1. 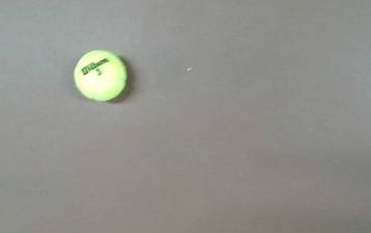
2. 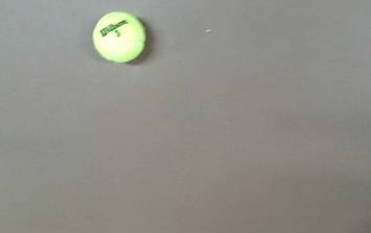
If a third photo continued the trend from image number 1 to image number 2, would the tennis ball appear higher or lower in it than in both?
Higher
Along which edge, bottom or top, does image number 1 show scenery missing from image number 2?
Top
